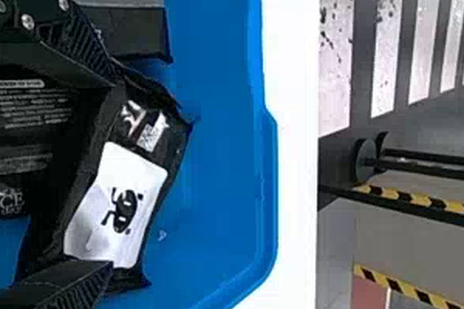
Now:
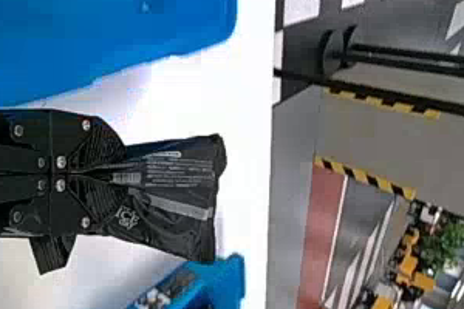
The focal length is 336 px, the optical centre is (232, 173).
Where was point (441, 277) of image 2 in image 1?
out of view
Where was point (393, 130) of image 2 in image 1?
[441, 241]
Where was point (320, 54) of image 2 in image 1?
[353, 162]
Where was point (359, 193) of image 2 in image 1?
[406, 302]
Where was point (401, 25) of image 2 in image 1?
[431, 127]
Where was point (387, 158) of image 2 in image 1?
[437, 271]
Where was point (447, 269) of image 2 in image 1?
out of view
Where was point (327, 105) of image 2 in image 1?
[363, 212]
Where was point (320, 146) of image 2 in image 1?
[359, 254]
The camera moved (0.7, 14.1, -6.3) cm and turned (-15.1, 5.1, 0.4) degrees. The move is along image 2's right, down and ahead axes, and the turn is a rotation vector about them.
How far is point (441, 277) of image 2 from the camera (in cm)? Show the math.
In image 1: out of view, so can't triangulate
Depth ≈ 952.0 cm
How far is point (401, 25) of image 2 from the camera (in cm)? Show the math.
In image 1: (431, 127)
Lens distortion: small
Corrected for the turn = (431, 127) rotated by (15.1, -5.1, -0.4) degrees = (404, 34)
Shift in y = 34 - 25 = 9 px, too small to triangulate
Depth ≈ 346.1 cm
